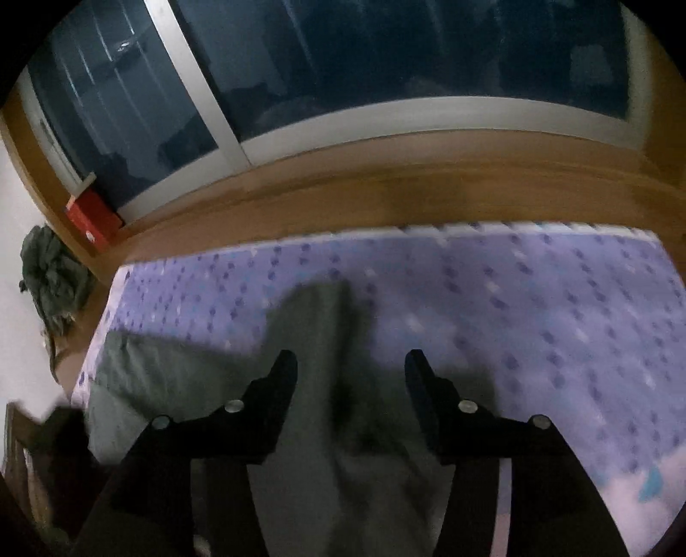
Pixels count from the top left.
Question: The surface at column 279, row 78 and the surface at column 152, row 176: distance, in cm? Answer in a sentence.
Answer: From the surface at column 279, row 78 to the surface at column 152, row 176 it is 41.2cm.

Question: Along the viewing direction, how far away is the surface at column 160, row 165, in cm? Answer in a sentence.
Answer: In camera coordinates, the surface at column 160, row 165 has a depth of 43.0cm.

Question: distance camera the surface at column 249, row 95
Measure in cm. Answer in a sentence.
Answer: In camera coordinates, the surface at column 249, row 95 has a depth of 29.5cm.

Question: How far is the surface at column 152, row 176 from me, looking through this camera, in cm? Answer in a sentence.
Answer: The distance from the camera to the surface at column 152, row 176 is 45.5cm.

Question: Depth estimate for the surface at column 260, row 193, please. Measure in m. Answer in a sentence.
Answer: In this image, the depth of the surface at column 260, row 193 is roughly 0.315m.

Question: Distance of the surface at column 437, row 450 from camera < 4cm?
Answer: Nope

